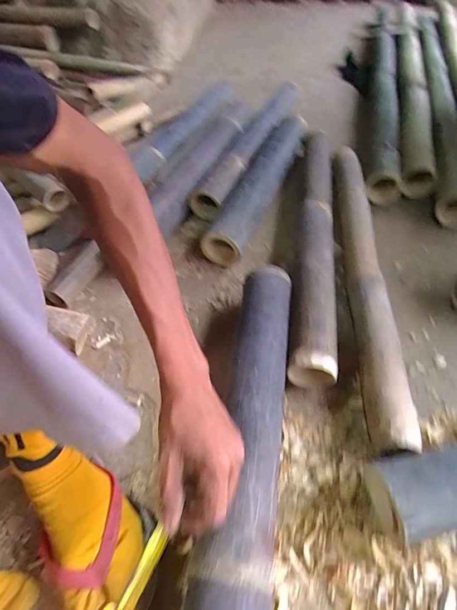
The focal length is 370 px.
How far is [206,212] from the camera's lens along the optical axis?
2.574ft

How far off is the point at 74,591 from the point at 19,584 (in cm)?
7.2

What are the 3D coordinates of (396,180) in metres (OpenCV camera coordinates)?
(0.325, -0.240, 0.717)

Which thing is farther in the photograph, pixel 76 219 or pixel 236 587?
pixel 76 219

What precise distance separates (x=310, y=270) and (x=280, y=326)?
12.6 centimetres

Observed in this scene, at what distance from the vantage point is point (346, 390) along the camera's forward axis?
51.5cm

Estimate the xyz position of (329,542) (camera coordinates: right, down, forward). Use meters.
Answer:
(0.111, 0.261, 0.406)

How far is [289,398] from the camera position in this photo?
0.53 m

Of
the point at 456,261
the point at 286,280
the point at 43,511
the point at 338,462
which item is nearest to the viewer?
the point at 43,511

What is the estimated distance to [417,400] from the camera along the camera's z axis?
51.0 centimetres

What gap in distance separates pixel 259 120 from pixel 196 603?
3.189 feet

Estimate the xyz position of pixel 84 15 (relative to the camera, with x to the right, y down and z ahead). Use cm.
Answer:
(-52.5, -105.5, 135.0)

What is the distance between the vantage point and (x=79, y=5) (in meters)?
1.35

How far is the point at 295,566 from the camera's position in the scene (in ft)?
1.29

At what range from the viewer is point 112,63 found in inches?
53.24

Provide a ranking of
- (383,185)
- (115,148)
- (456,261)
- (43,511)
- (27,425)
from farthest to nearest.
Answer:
(383,185) → (456,261) → (43,511) → (115,148) → (27,425)

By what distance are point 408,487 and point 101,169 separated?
0.42 meters

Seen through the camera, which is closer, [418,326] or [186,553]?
[186,553]

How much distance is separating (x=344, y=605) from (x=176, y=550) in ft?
0.60

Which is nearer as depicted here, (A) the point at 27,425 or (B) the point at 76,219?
(A) the point at 27,425

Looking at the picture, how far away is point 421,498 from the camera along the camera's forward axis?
36.3 centimetres

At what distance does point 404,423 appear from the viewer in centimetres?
41.9

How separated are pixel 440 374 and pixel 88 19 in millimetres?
1620
